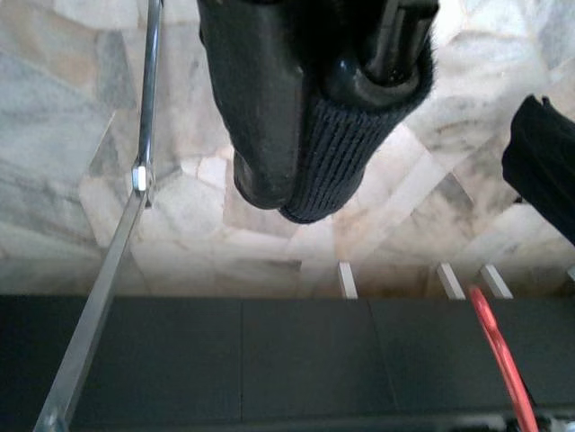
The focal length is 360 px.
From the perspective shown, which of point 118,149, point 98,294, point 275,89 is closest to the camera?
point 275,89

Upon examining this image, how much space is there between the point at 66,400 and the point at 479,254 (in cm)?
124.1

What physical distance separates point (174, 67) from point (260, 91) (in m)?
0.736

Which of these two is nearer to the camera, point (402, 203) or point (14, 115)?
point (14, 115)

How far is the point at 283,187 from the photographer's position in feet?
0.241

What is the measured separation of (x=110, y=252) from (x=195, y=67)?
1.431ft

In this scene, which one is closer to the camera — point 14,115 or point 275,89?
point 275,89

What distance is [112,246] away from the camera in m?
0.469

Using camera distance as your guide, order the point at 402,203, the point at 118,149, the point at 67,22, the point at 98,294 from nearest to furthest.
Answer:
the point at 98,294
the point at 67,22
the point at 118,149
the point at 402,203

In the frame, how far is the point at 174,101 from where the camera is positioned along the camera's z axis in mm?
765

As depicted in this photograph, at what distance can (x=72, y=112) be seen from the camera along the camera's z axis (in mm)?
762

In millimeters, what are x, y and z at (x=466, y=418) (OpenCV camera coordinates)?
(407, 448, 800)

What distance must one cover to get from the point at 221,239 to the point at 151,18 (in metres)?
0.601

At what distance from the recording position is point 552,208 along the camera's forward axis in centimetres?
67.6

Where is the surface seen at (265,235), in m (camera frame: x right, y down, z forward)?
(-0.061, 0.044, 1.057)

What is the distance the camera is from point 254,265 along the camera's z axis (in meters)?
1.144

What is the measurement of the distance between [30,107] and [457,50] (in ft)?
2.959

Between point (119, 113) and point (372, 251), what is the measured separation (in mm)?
809

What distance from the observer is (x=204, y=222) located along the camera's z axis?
1.004 meters

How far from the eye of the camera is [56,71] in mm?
704

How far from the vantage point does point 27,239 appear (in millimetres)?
985

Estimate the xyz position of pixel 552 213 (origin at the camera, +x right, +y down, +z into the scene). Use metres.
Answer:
(0.509, -0.012, 0.679)

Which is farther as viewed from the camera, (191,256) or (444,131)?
(191,256)
